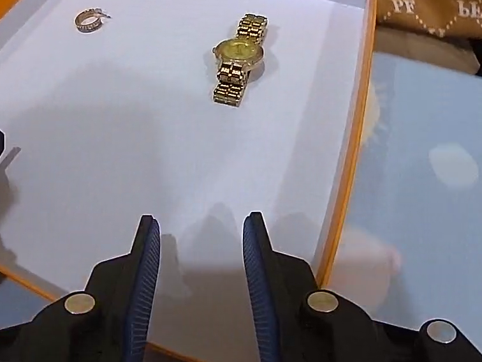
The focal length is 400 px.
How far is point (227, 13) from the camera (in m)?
0.215
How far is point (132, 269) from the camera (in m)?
0.089
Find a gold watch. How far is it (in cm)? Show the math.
Position in the image: (238, 58)
Opposite edges: (214, 56), (261, 62)
Size in the image = √((261 - 214)² + (62 - 56)²) = 47 px
Physical size ≈ 2.2 cm
Distance = focal length · physical size / size in the image = 400 · 2.2 / 47 = 18.7 cm
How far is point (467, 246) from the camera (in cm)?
12.4
